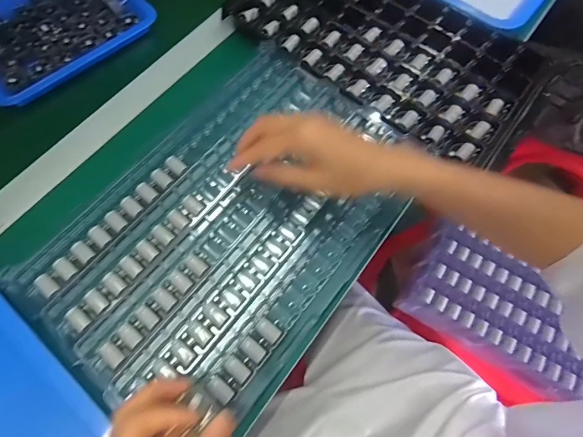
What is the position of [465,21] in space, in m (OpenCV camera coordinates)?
(0.209, -0.241, 0.452)

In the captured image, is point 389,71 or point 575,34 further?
point 575,34

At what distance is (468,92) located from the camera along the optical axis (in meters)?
0.43

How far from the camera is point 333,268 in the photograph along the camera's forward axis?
34.8 cm

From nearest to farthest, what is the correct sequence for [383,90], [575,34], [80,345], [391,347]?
[80,345] < [383,90] < [391,347] < [575,34]

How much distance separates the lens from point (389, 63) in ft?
1.40

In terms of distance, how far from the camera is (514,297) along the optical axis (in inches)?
22.46

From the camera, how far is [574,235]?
0.32m

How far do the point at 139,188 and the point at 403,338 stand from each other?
1.386 ft

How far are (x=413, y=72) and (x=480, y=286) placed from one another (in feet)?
1.09

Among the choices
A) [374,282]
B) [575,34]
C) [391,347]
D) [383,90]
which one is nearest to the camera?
[383,90]

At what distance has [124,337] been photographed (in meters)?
0.30

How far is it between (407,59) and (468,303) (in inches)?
13.98

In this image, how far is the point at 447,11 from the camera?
454 mm

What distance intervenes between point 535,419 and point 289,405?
0.854ft

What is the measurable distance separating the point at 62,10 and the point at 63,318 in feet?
1.30

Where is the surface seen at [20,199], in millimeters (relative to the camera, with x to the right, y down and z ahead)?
(-285, -19, 355)

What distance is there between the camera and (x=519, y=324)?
0.56 m

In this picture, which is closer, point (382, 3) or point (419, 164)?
point (419, 164)

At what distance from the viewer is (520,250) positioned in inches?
13.00

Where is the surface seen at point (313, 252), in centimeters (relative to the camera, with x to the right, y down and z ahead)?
(1.9, 3.1, 35.2)

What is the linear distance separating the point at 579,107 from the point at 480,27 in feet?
1.14

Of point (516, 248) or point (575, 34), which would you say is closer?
point (516, 248)
